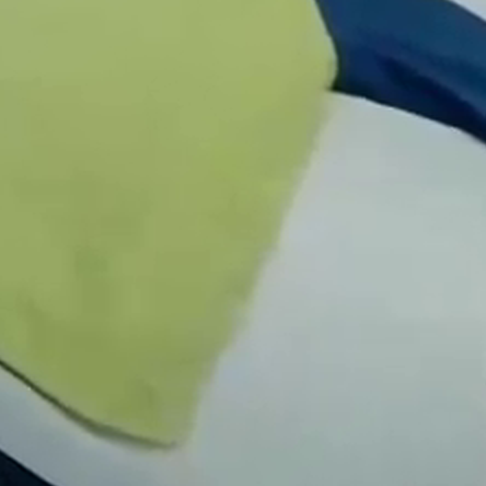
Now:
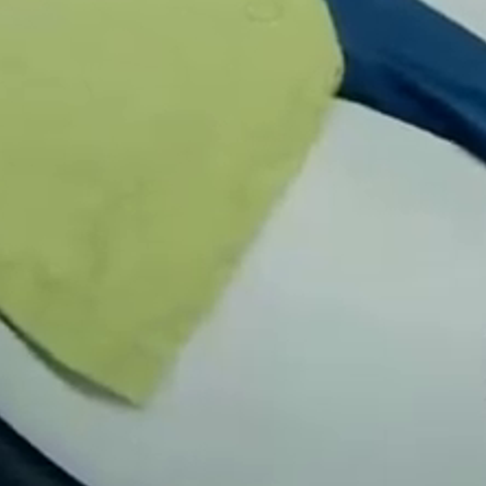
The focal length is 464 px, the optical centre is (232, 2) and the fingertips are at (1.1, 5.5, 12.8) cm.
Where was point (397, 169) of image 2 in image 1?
[400, 163]
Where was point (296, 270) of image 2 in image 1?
[308, 282]
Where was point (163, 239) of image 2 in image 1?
[162, 266]
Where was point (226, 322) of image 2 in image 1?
[240, 347]
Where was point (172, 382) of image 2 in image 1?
[191, 415]
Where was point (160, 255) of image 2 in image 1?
[162, 284]
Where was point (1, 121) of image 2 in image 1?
out of view
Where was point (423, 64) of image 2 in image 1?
[414, 45]
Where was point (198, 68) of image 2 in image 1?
[180, 73]
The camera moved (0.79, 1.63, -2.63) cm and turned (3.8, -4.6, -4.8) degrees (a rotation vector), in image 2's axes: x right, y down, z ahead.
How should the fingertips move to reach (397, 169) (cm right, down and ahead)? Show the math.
Same point in image 1: (400, 163)
Lens distortion: noticeable, but triangulation still works here
Without the rotation = (400, 163) rotated by (-3.8, 4.6, 4.8) degrees = (432, 220)
Shift in y = 220 - 169 = 51 px
Pixels from centre = 220 - 2 = 218 px
Depth = (focal length · move down - pixels from centre · move ahead) / shift = (464 · 1.63 - 218 · (-2.63)) / 51 = (756.32 - (-573.34)) / 51 = 1329.66 / 51 = 26.1 cm
Right of the camera ≈ 10.2 cm
Down from the camera ≈ 10.3 cm
Offset = (right, down, depth) - fingertips = (10.2, 10.3, 26.1) - (1.1, 5.5, 12.8) = (9.1, 4.8, 13.3) cm
Would the fingertips close on that exact spot? no
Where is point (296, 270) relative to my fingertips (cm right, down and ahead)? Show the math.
Same point in image 1: (308, 282)
Lens distortion: too large to triangulate
Depth by eye ≈ 21.8 cm
Right of the camera ≈ 3.5 cm
Down from the camera ≈ 14.4 cm
Offset = (right, down, depth) - fingertips = (3.5, 14.4, 21.8) - (1.1, 5.5, 12.8) = (2.4, 8.9, 9.0) cm
Would the fingertips close on that exact spot? no
